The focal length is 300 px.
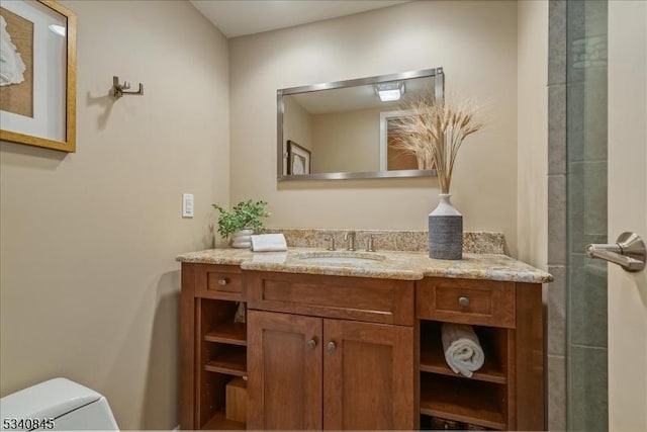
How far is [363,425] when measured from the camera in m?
1.13

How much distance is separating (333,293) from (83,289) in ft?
3.08

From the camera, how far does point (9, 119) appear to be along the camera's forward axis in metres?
0.92

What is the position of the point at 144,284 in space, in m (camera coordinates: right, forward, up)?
(-0.83, 1.39, -0.32)

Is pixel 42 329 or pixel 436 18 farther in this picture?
pixel 436 18

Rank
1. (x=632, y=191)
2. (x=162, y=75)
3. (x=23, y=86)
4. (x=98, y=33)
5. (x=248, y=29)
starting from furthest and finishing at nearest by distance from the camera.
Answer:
1. (x=248, y=29)
2. (x=162, y=75)
3. (x=98, y=33)
4. (x=23, y=86)
5. (x=632, y=191)

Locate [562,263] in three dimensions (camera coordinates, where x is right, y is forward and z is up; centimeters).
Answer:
(85, 108, -17)

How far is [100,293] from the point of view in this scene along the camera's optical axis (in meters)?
1.20

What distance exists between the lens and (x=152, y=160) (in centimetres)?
144

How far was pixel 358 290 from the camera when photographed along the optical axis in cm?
115

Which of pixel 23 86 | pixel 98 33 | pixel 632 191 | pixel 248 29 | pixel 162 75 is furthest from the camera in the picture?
pixel 248 29

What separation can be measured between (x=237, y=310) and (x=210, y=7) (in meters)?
1.70

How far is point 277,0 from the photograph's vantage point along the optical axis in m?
1.65

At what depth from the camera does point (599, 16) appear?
0.99 metres

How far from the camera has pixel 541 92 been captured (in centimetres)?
116

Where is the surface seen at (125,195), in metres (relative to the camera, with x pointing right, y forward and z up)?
(-0.85, 1.30, 0.09)

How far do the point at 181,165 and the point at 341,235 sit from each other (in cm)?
95

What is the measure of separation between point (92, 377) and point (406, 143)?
1744 millimetres

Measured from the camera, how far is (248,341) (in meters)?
1.28

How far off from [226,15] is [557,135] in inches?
71.1

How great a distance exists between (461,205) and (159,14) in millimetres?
1789

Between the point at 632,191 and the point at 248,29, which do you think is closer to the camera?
the point at 632,191

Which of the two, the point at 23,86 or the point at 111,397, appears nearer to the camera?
the point at 23,86
